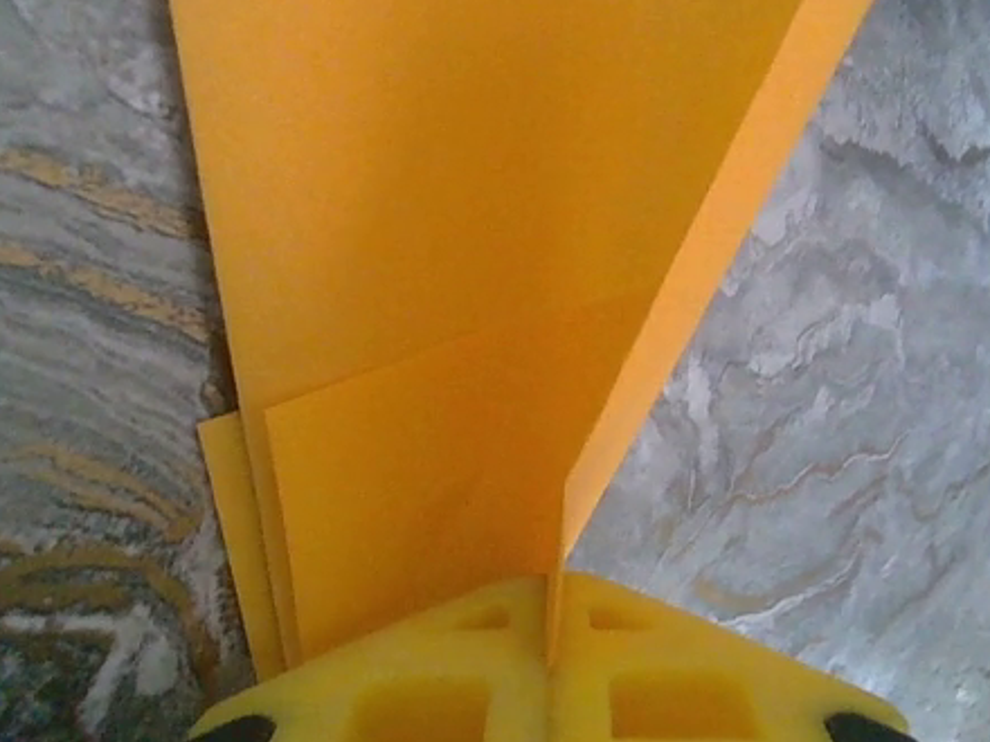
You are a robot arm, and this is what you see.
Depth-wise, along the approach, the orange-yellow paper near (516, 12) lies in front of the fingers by 0.026 meters.
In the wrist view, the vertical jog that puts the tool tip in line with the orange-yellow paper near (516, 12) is 0.059 meters up.
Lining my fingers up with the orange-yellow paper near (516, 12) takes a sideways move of 0.003 meters to the left.
